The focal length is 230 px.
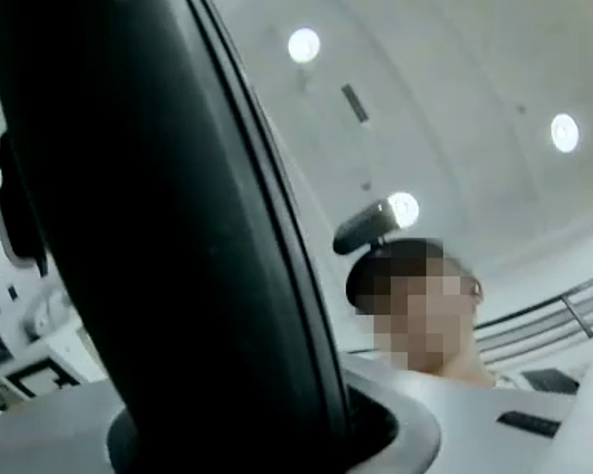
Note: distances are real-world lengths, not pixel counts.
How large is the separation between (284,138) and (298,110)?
0.598m

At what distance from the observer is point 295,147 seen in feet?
14.287

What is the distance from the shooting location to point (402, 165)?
13.279 feet

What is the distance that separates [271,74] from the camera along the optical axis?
410.2 centimetres

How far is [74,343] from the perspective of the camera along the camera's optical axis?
1380mm

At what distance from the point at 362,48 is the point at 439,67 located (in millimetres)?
1403

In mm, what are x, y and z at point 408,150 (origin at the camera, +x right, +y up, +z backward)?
(2031, 1546, -3935)

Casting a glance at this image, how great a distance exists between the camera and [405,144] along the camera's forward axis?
391.2 centimetres

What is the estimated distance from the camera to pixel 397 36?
332.0 cm

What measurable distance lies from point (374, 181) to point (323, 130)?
1.336 metres

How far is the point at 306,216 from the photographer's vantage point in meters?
4.476

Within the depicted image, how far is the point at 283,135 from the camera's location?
4.342m

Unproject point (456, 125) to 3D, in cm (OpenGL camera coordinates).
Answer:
(287.2, 195.6, -358.0)

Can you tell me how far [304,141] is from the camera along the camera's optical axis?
4291 millimetres

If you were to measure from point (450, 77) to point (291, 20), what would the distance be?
10.271ft

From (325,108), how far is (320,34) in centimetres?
147.6

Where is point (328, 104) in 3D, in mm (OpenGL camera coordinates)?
(619, 2450, -4010)

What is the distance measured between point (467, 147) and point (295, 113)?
321.7 centimetres
